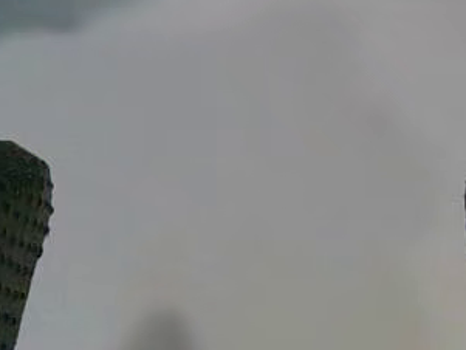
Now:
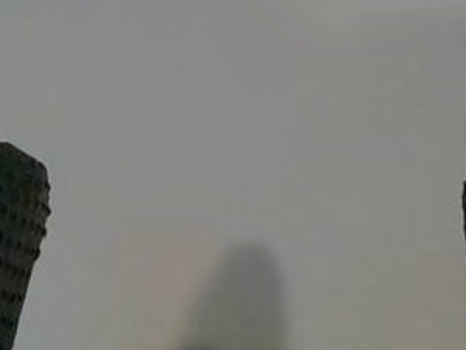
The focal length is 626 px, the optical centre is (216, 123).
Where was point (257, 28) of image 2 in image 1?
[41, 77]
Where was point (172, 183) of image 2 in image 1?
out of view
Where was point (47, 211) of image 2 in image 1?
on the gripper
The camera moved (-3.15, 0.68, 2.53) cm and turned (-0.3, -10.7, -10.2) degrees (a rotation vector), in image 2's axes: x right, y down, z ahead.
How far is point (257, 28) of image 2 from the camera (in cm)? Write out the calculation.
Match in image 1: (41, 77)
Lens distortion: small
Corrected for the turn = (41, 77) rotated by (0.3, 10.7, 10.2) degrees = (172, 56)
Shift in x = 172 − 257 = -85 px
Pixels from centre = 172 − 216 = -44 px
Depth = (focal length × move right − pixels from centre × move ahead) / shift = (626 × (-3.15) − (-44) × 2.53) / (-85) = (-1971.9 − (-111.32)) / (-85) = -1860.58 / (-85) = 21.9 cm
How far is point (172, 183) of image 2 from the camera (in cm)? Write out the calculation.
Match in image 1: out of view, so can't triangulate
Depth ≈ 16.9 cm
